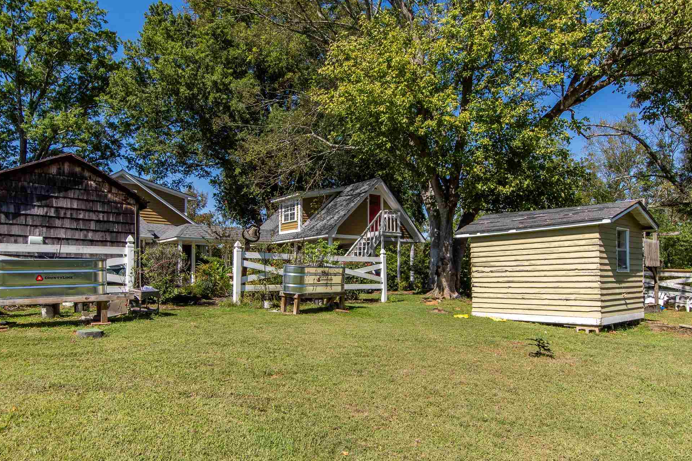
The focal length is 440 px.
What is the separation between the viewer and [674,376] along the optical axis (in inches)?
237

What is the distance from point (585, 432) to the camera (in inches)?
155

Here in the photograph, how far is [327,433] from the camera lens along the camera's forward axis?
3.55m

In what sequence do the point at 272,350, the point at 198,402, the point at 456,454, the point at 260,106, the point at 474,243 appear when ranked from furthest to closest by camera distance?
the point at 260,106, the point at 474,243, the point at 272,350, the point at 198,402, the point at 456,454

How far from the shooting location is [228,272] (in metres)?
13.2

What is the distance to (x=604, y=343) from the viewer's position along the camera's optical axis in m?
8.53

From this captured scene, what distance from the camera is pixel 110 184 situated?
12602 mm

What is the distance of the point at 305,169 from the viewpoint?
2193 centimetres

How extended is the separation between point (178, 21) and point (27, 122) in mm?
11572

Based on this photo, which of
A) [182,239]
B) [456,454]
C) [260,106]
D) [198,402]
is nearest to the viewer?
[456,454]

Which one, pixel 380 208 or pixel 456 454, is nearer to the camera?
pixel 456 454

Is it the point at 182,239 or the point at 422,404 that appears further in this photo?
the point at 182,239

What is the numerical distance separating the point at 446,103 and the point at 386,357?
36.2ft

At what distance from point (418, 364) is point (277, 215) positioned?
73.4 feet

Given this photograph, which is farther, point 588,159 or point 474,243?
point 588,159

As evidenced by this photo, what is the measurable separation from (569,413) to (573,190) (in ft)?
50.6

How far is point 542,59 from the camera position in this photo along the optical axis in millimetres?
15043

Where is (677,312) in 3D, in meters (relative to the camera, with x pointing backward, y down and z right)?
(-14.37, 2.67, 10.56)

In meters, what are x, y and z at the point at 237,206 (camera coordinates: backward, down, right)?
(-29.81, -1.54, -7.34)

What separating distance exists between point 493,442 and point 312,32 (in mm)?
21135

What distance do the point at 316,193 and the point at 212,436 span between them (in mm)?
20662

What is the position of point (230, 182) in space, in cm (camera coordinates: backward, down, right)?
(-2885, -302, -757)

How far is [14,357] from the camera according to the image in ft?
16.5
